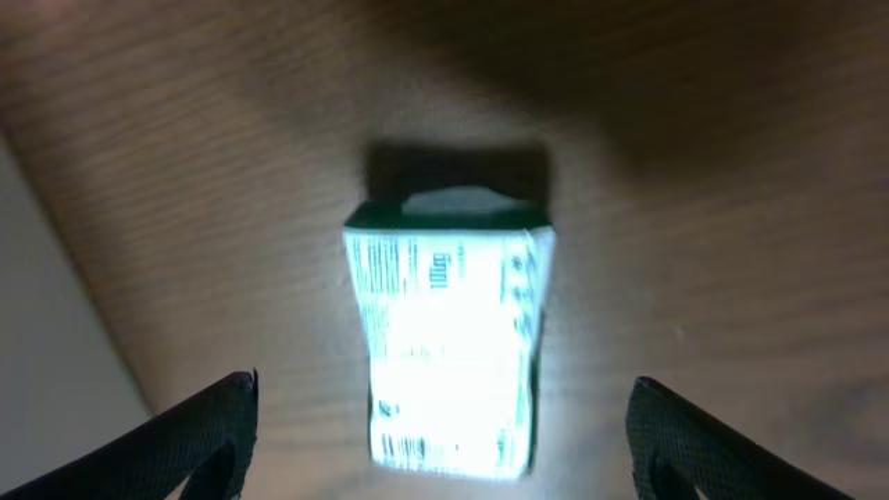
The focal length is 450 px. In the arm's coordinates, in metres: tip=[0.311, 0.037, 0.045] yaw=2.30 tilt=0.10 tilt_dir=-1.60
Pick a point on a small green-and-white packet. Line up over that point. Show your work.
Small green-and-white packet: at (447, 340)
Where the gripper would land: (448, 337)
Error right in the image ≈ 0.000 m
Error up in the image ≈ -0.001 m
Image right, in the arm's axes = (cos(yaw), sin(yaw)) = (cos(2.30), sin(2.30)) = (-0.666, 0.746)
Image up, in the arm's axes = (-sin(yaw), cos(yaw)) = (-0.746, -0.666)
Move = error right * image right + error up * image up = 0.000 * (-0.666, 0.746) + (-0.001) * (-0.746, -0.666) = (0.001, 0.001) m
Goal = tip + move = (0.311, 0.037) + (0.001, 0.001) = (0.312, 0.038) m
Length of the move = sqrt(0.001^2 + 0.001^2) = 0.001 m
Lined up already (within 0.02 m)? 0.001 < 0.02, so yes
